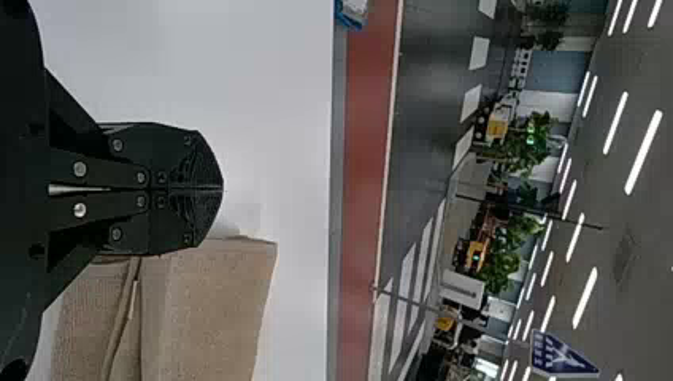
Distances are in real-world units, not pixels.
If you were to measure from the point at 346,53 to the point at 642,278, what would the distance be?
455.0 cm

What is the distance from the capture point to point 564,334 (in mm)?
6768

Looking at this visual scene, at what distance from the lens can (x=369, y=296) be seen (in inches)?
147.53

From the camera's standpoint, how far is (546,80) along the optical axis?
12.657m

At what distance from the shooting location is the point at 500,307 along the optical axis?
37.007 feet

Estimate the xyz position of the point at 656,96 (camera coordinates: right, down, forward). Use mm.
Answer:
(4813, -1402, 5131)

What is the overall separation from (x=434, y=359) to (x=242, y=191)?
32.622 ft

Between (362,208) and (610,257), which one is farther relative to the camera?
(610,257)

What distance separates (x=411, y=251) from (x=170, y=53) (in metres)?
5.096

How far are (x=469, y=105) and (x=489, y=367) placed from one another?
23.758ft

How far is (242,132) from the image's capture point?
390 mm

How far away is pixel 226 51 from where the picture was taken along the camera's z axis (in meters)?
0.345

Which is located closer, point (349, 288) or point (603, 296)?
point (349, 288)

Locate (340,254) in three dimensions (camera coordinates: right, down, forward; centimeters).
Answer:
(3.1, 54.1, 283.1)

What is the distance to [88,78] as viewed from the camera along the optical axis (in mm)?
244

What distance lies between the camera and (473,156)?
8.252 meters

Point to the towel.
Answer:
(207, 310)

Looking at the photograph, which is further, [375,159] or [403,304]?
[403,304]
